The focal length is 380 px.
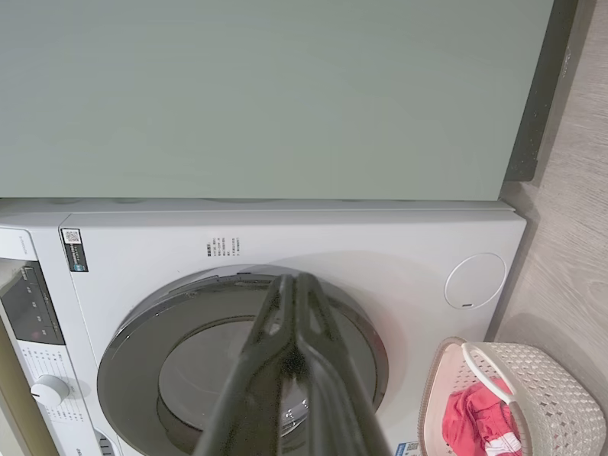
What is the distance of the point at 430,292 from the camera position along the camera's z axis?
2.137ft

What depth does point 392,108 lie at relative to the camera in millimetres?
532

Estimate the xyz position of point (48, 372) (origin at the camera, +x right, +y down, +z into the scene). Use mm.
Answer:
(-446, 251, 615)

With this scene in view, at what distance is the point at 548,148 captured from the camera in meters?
0.631

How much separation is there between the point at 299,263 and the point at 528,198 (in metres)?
0.427

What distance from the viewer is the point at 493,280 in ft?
2.184

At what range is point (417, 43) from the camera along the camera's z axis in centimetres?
50.6

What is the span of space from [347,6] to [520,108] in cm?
29.3

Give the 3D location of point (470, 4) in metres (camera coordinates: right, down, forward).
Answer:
(0.214, -0.286, 0.499)

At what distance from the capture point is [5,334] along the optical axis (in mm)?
614

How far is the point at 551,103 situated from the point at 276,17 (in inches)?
18.05

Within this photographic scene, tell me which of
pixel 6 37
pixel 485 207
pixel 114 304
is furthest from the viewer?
pixel 485 207

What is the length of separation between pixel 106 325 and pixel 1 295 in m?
0.166

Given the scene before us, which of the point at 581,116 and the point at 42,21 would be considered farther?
the point at 581,116

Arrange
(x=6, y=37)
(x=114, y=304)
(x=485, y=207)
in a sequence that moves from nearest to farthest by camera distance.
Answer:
(x=6, y=37) → (x=114, y=304) → (x=485, y=207)

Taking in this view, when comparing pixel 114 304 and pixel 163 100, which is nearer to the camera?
pixel 163 100

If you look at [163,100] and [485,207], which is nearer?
[163,100]

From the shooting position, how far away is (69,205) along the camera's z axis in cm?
53.3

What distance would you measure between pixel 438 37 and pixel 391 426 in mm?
736

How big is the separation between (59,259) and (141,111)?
0.249 meters

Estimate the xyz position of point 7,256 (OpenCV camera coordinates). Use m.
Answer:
(-0.434, 0.041, 0.524)

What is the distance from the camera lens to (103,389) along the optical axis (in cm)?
57.6

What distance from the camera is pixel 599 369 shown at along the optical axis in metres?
0.517
